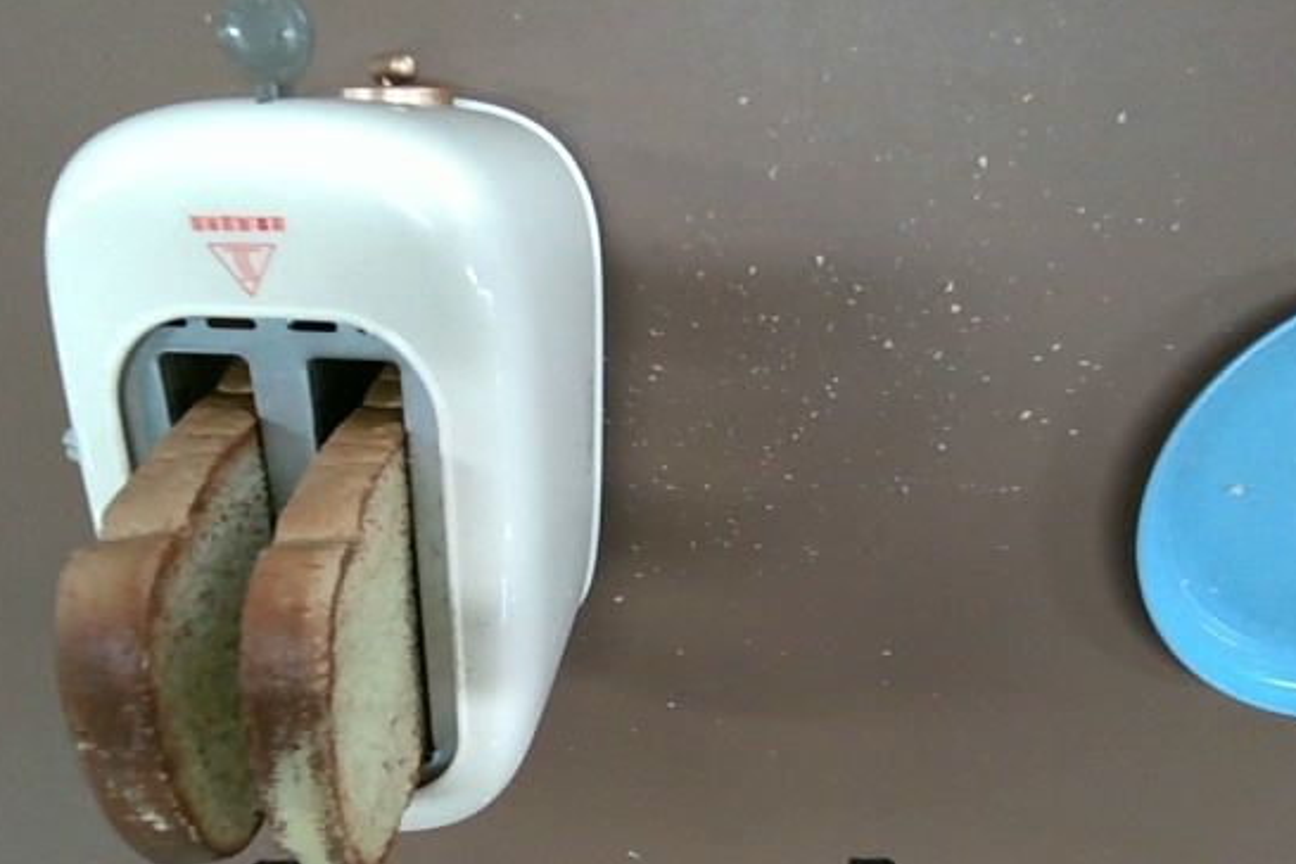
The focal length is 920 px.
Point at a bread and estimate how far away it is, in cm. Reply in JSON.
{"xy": [150, 599], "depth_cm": 19.8}
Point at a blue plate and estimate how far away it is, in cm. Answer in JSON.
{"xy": [1263, 511], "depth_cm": 39.0}
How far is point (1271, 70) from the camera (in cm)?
33.1
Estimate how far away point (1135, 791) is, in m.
0.46
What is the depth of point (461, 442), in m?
0.24
